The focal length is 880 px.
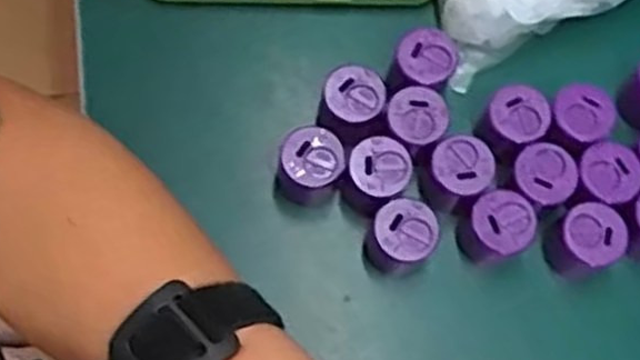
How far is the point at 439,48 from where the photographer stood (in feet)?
1.334

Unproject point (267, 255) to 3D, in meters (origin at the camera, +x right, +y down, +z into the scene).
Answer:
(-0.025, 0.035, 0.407)

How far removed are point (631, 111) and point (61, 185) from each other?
0.888ft

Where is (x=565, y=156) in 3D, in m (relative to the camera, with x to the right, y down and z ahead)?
(0.110, -0.011, 0.392)

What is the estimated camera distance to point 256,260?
1.335ft

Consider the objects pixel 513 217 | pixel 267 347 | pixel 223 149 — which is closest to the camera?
pixel 267 347

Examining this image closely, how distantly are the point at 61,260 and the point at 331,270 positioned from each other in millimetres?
128

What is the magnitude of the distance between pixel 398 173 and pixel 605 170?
9.3cm

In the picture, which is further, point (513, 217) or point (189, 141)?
point (189, 141)

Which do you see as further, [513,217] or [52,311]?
[513,217]

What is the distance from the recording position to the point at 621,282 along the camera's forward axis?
1.368 feet

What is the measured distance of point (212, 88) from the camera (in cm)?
43.0

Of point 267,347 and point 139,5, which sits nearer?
point 267,347

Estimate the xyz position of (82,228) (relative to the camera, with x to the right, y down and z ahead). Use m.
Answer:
(-0.089, 0.018, 0.327)

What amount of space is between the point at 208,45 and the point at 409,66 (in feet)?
0.334

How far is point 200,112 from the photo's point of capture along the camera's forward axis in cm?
42.7

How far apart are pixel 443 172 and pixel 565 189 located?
0.055 metres

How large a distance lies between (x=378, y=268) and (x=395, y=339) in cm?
3.3

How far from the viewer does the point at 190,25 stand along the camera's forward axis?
432 mm

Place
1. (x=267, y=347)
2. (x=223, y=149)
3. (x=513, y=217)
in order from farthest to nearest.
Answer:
(x=223, y=149) > (x=513, y=217) > (x=267, y=347)

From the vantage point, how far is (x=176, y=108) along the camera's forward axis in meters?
0.427

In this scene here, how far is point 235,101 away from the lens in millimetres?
428

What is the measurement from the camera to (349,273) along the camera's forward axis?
1.319 ft
